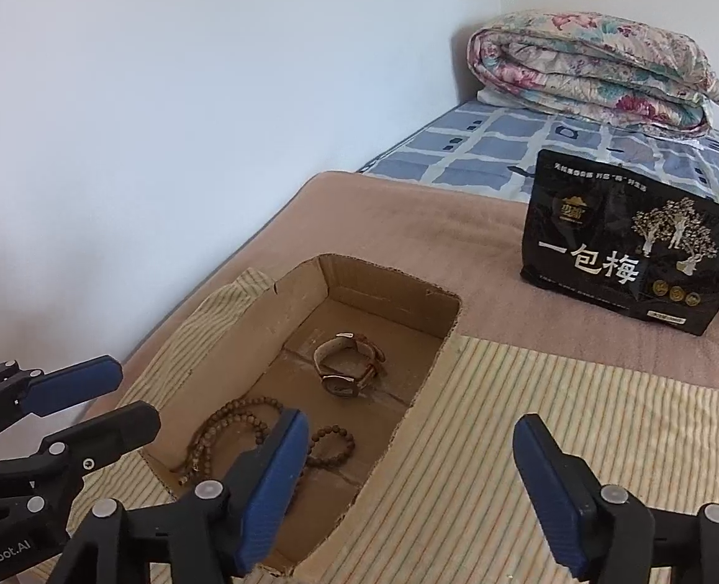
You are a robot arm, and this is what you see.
Distance, point <423, 486> to point <367, 439> in m?
approx. 0.060m
Could you estimate how far point <239, 102> is from the camera in m?
approx. 0.480m
What's the distance to point <693, 487> from the camera position in m?
approx. 0.186m
